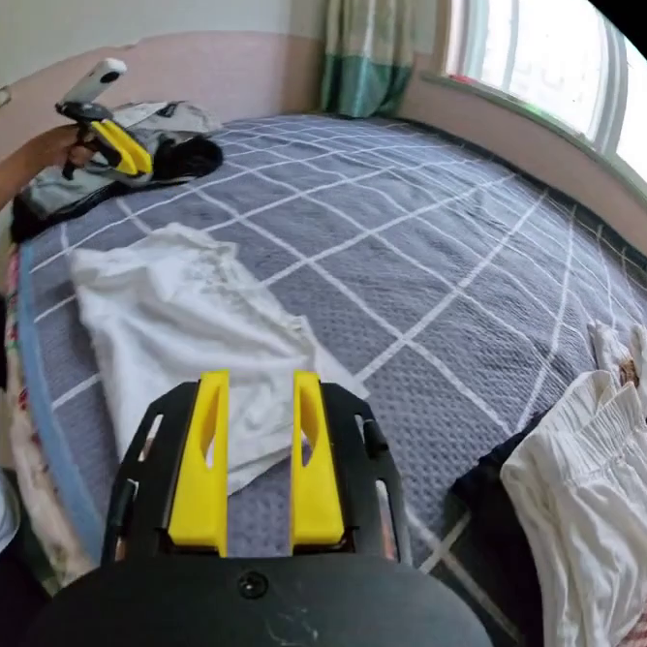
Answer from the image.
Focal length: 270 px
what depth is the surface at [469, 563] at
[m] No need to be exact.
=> Approx. 0.16 m.
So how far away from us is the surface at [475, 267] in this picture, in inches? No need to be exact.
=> Approx. 17 in.
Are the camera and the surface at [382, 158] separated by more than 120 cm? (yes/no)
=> No.
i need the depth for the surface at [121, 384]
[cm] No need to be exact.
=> Approx. 21 cm.
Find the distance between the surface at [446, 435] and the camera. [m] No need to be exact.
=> Approx. 0.23 m.
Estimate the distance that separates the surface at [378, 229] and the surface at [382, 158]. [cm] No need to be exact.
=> Approx. 46 cm.
